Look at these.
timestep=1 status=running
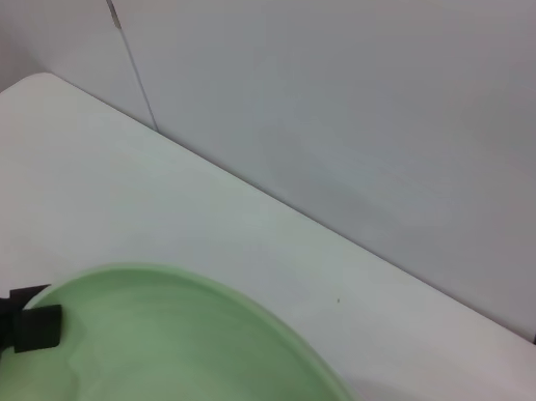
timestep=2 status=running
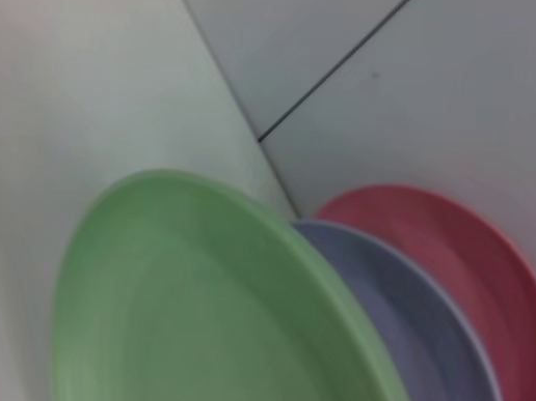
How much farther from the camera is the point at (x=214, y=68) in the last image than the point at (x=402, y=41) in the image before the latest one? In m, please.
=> 0.236 meters.
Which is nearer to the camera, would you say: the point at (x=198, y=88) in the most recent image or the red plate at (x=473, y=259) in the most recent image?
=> The red plate at (x=473, y=259) in the most recent image.
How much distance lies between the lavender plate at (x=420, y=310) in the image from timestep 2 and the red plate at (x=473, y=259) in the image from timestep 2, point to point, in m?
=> 0.085 meters.
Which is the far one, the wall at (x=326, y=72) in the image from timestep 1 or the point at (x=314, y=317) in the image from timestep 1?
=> The point at (x=314, y=317) in the image from timestep 1.
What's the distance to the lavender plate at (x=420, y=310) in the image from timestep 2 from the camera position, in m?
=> 0.335 meters.
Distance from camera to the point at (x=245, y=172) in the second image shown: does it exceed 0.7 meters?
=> No.
